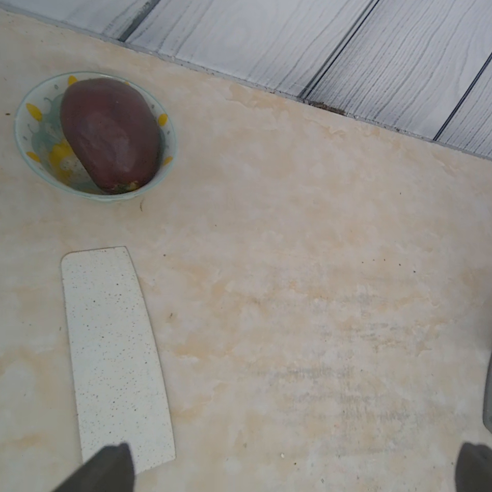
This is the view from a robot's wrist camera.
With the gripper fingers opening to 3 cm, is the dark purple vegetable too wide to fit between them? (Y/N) Y.
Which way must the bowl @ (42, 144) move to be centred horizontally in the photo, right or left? Right.
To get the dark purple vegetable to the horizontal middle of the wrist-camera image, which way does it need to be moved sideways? Right.
